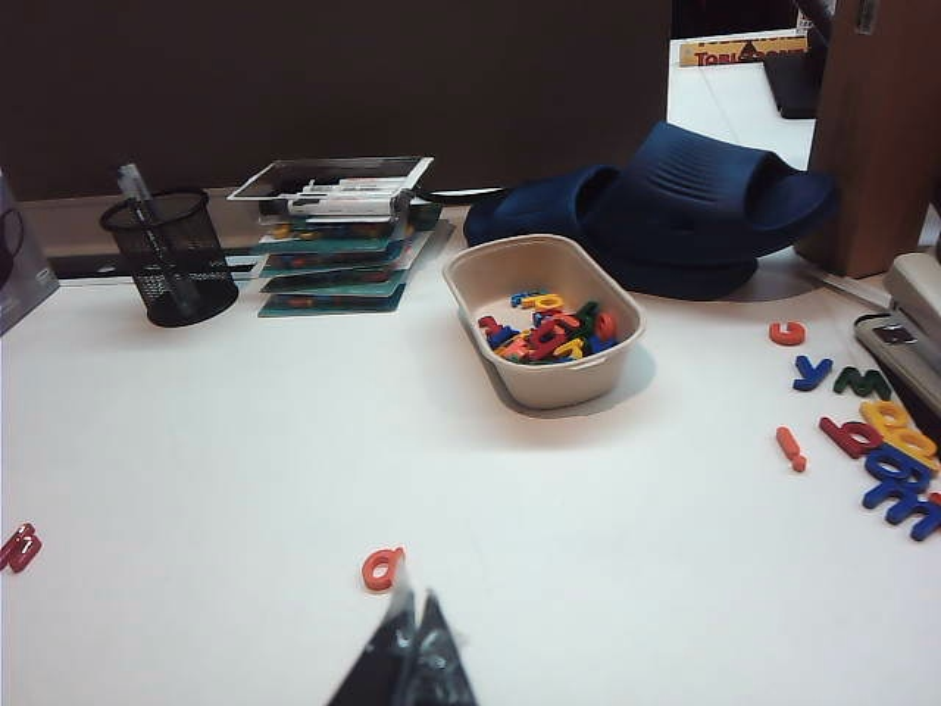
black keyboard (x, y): Not in this picture
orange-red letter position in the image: [383, 567]
